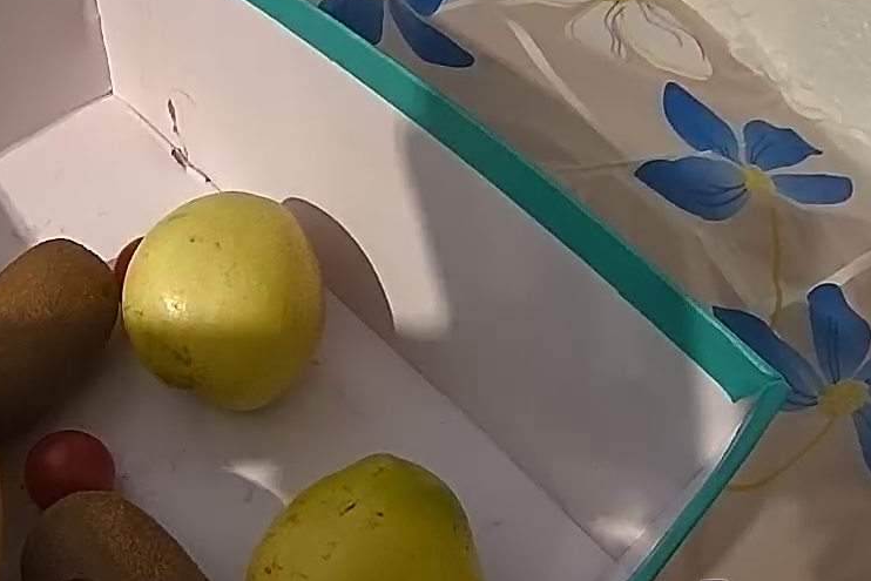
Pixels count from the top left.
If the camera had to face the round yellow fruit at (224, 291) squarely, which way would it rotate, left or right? left
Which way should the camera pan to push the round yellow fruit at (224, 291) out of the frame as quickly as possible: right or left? right
